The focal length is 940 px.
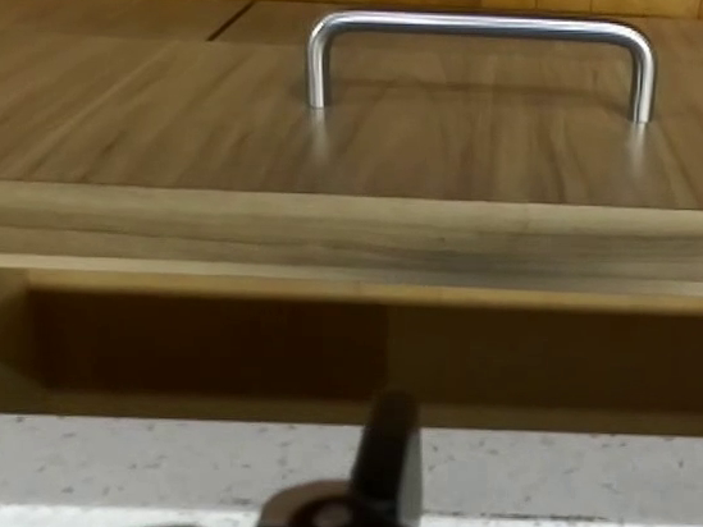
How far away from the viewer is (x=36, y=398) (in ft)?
1.246

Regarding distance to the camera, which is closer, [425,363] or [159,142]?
[159,142]

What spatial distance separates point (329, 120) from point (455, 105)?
0.139 feet

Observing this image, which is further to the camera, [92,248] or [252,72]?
[252,72]

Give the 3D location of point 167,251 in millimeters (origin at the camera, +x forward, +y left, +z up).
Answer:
(249, 46, 3)

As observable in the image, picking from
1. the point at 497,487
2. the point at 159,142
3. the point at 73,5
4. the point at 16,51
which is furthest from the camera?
the point at 73,5

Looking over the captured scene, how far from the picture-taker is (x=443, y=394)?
0.373m

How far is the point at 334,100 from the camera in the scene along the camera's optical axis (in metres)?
0.306

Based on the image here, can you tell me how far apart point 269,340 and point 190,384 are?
0.129 ft

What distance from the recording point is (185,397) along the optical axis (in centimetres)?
38.8

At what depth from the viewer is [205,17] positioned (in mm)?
873

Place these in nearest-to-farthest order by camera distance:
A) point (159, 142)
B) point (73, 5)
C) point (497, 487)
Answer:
1. point (497, 487)
2. point (159, 142)
3. point (73, 5)

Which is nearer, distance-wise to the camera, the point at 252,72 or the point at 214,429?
the point at 214,429

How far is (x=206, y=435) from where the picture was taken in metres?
0.244

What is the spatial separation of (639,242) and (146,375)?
22.2cm

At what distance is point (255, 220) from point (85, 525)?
0.082m

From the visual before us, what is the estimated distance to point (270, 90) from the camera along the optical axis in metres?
0.313

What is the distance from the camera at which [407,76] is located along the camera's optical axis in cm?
32.9

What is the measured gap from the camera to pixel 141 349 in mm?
380

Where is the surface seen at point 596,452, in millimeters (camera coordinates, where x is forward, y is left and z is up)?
(227, -61, -47)

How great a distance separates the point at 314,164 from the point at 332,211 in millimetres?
24

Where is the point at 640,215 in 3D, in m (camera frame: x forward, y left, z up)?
(0.230, -0.073, 0.012)

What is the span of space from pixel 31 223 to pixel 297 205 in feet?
0.218
